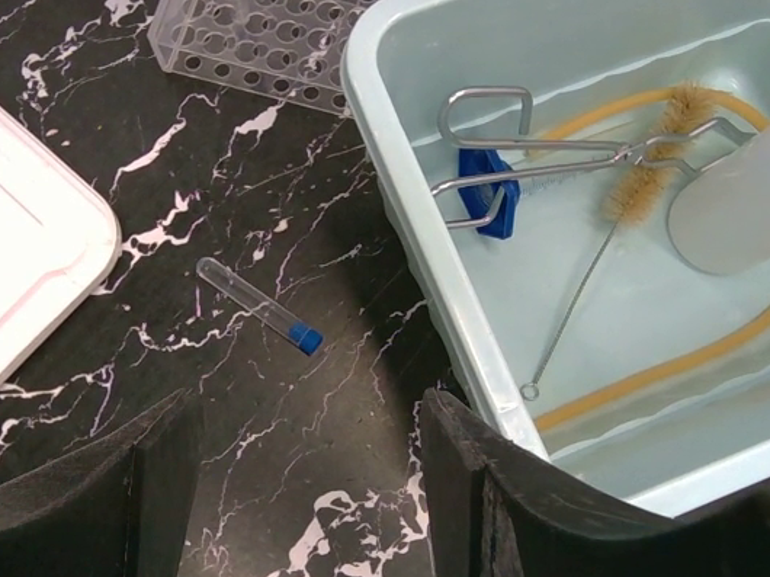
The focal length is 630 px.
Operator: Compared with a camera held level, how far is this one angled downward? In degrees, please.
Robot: 75 degrees
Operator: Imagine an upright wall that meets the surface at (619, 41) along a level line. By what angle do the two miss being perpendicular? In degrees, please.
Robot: 87 degrees
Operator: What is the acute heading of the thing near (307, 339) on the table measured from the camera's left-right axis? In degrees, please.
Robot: 35 degrees
